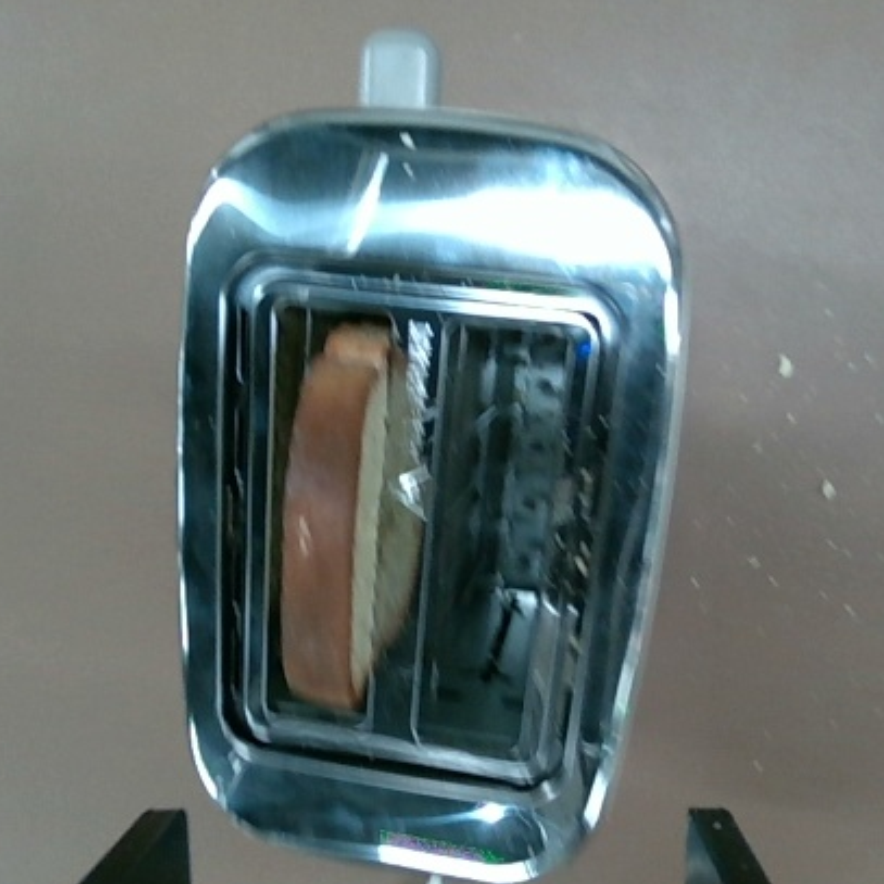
longest side of the silver toaster (metres): 0.241
the silver toaster real width (metres): 0.149
range to the silver toaster (metres): 0.231
